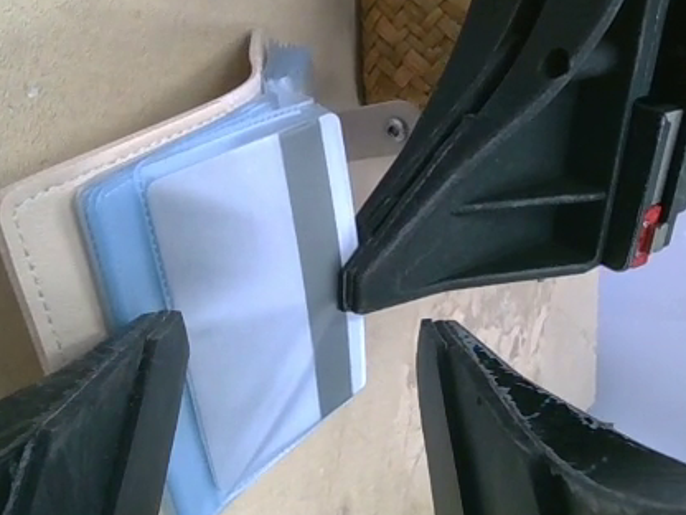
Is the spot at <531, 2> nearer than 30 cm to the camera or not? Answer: yes
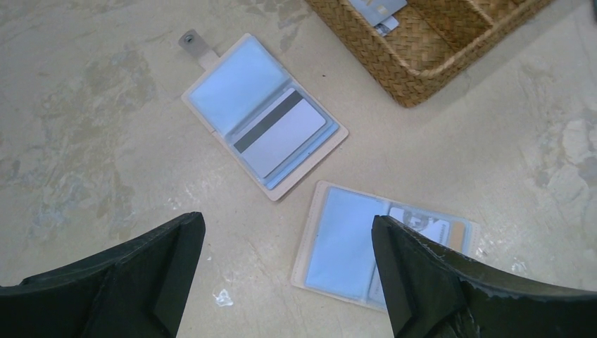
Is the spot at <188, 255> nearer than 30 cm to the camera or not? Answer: yes
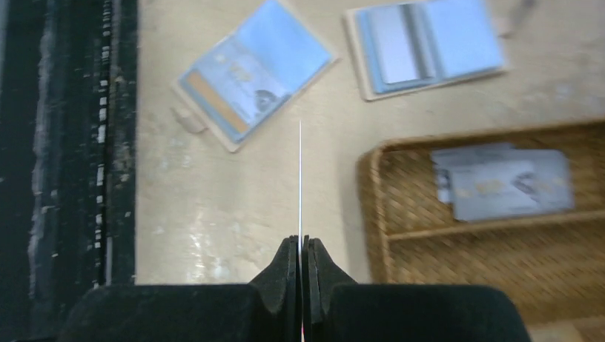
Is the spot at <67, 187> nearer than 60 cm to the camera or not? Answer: yes
